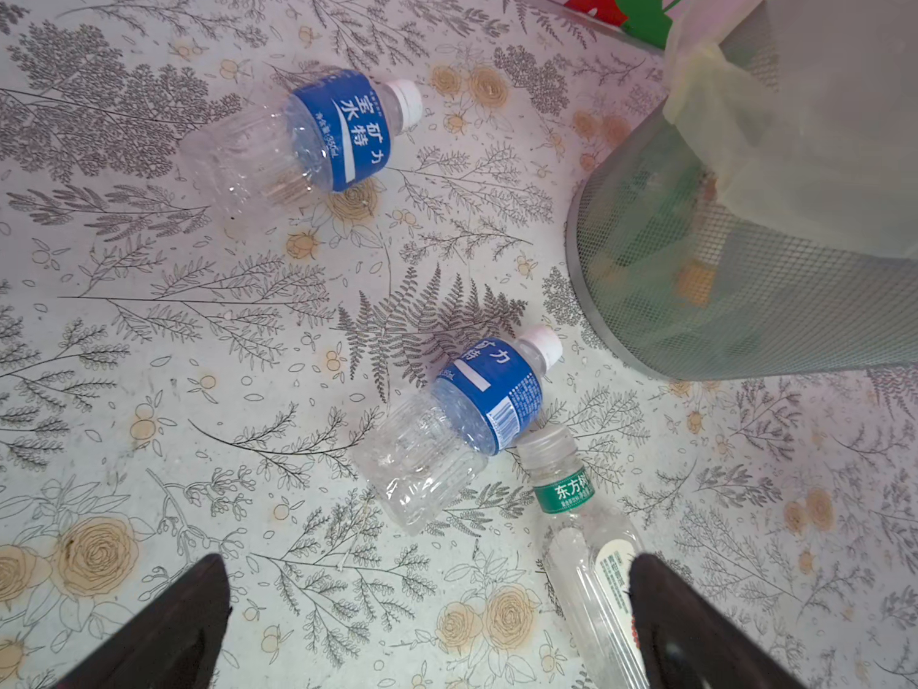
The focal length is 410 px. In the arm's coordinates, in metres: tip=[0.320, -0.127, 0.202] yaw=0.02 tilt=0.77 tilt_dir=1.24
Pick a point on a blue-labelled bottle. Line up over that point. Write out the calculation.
Blue-labelled bottle: at (435, 443)
Where the gripper would land: (335, 498)
Offset right in the picture ≈ 0.069 m
Offset up in the picture ≈ 0.032 m
Picture right, in the arm's axes = (cos(yaw), sin(yaw)) = (cos(0.02), sin(0.02)) = (1.000, 0.020)
Picture up, in the arm's axes = (-sin(yaw), cos(yaw)) = (-0.020, 1.000)
Move = offset right × picture right + offset up × picture up = 0.069 × (1.000, 0.020) + 0.032 × (-0.020, 1.000) = (0.068, 0.033) m
Goal = tip + move = (0.320, -0.127) + (0.068, 0.033) = (0.388, -0.094) m
Distance to move = √(0.068² + 0.033²) = 0.076 m
Already lined up (within 0.02 m)? 0.076 ≥ 0.02, so no
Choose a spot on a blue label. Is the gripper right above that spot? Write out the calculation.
Blue label: at (341, 99)
Where the gripper would land: (335, 498)
Offset right in the picture ≈ -0.016 m
Offset up in the picture ≈ 0.226 m
Picture right, in the arm's axes = (cos(yaw), sin(yaw)) = (cos(0.02), sin(0.02)) = (1.000, 0.020)
Picture up, in the arm's axes = (-sin(yaw), cos(yaw)) = (-0.020, 1.000)
Move = offset right × picture right + offset up × picture up = -0.016 × (1.000, 0.020) + 0.226 × (-0.020, 1.000) = (-0.021, 0.226) m
Goal = tip + move = (0.320, -0.127) + (-0.021, 0.226) = (0.299, 0.099) m
Distance to move = √((-0.021)² + 0.226²) = 0.227 m
Lined up (within 0.02 m)? 0.227 ≥ 0.02, so no
